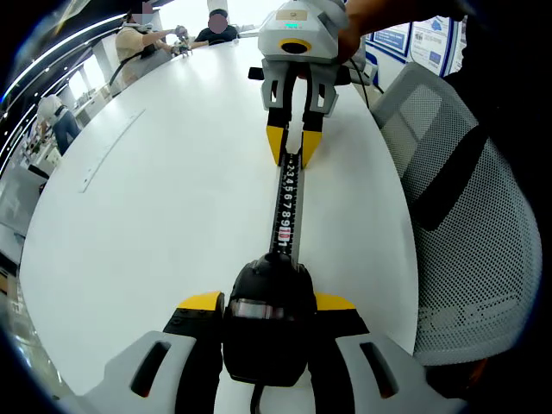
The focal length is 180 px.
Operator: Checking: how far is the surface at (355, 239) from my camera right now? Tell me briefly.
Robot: The surface at (355, 239) sits about 18.0 cm away.
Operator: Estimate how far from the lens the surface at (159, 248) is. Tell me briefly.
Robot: 18.0 cm or so.
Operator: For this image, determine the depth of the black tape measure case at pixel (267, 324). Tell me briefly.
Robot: 6.6 cm from the camera.
